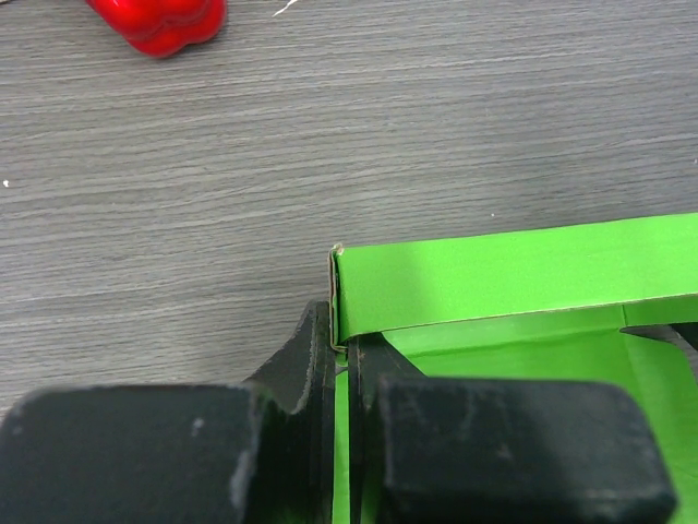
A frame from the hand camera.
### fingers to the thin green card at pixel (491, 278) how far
roughly 6.0 cm

